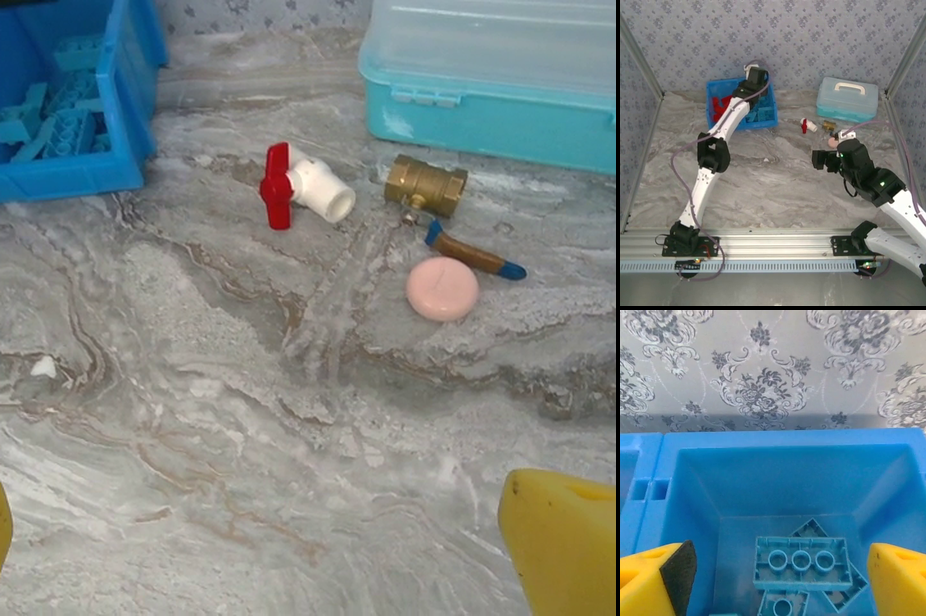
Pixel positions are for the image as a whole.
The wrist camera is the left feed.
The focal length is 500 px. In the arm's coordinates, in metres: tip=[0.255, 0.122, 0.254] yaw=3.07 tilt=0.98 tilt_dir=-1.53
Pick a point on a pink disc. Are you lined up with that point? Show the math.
Pink disc: at (442, 289)
Going straight down, the gripper lands at: (322, 567)
Offset right in the picture ≈ 0.099 m
Offset up in the picture ≈ 0.171 m
Picture right, in the arm's axes = (cos(yaw), sin(yaw)) = (cos(3.07), sin(3.07)) = (-0.997, 0.072)
Picture up, in the arm's axes = (-sin(yaw), cos(yaw)) = (-0.072, -0.997)
Move = offset right * picture right + offset up * picture up = 0.099 * (-0.997, 0.072) + 0.171 * (-0.072, -0.997) = (-0.111, -0.163) m
Target = tip + move = (0.255, 0.122) + (-0.111, -0.163) = (0.144, -0.041) m
Length of the move = sqrt((-0.111)^2 + (-0.163)^2) = 0.197 m
Lined up (within 0.02 m)? 0.197 >= 0.02, so no
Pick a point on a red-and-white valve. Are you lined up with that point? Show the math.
Red-and-white valve: at (305, 190)
Going straight down, the gripper lands at: (322, 567)
Offset right in the picture ≈ 0.011 m, after correcting for the viewing angle (in raw pixels, the point is left of the landing spot)
Offset up in the picture ≈ 0.263 m
Picture right, in the arm's axes = (cos(yaw), sin(yaw)) = (cos(3.07), sin(3.07)) = (-0.997, 0.072)
Picture up, in the arm's axes = (-sin(yaw), cos(yaw)) = (-0.072, -0.997)
Move = offset right * picture right + offset up * picture up = 0.011 * (-0.997, 0.072) + 0.263 * (-0.072, -0.997) = (-0.030, -0.261) m
Target = tip + move = (0.255, 0.122) + (-0.030, -0.261) = (0.225, -0.139) m
Length of the move = sqrt((-0.030)^2 + (-0.261)^2) = 0.263 m
Lined up (within 0.02 m)? 0.263 >= 0.02, so no
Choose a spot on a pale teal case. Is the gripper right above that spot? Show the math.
Pale teal case: at (505, 122)
Going straight down, the gripper lands at: (322, 567)
Offset right in the picture ≈ 0.167 m
Offset up in the picture ≈ 0.297 m
Picture right, in the arm's axes = (cos(yaw), sin(yaw)) = (cos(3.07), sin(3.07)) = (-0.997, 0.072)
Picture up, in the arm's axes = (-sin(yaw), cos(yaw)) = (-0.072, -0.997)
Move = offset right * picture right + offset up * picture up = 0.167 * (-0.997, 0.072) + 0.297 * (-0.072, -0.997) = (-0.188, -0.284) m
Target = tip + move = (0.255, 0.122) + (-0.188, -0.284) = (0.067, -0.162) m
Length of the move = sqrt((-0.188)^2 + (-0.284)^2) = 0.341 m
Lined up (within 0.02 m)? 0.341 >= 0.02, so no
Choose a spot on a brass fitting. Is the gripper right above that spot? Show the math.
Brass fitting: at (425, 184)
Going straight down, the gripper lands at: (322, 567)
Offset right in the picture ≈ 0.102 m
Offset up in the picture ≈ 0.256 m
Picture right, in the arm's axes = (cos(yaw), sin(yaw)) = (cos(3.07), sin(3.07)) = (-0.997, 0.072)
Picture up, in the arm's axes = (-sin(yaw), cos(yaw)) = (-0.072, -0.997)
Move = offset right * picture right + offset up * picture up = 0.102 * (-0.997, 0.072) + 0.256 * (-0.072, -0.997) = (-0.120, -0.248) m
Target = tip + move = (0.255, 0.122) + (-0.120, -0.248) = (0.135, -0.126) m
Length of the move = sqrt((-0.120)^2 + (-0.248)^2) = 0.276 m
Lined up (within 0.02 m)? 0.276 >= 0.02, so no
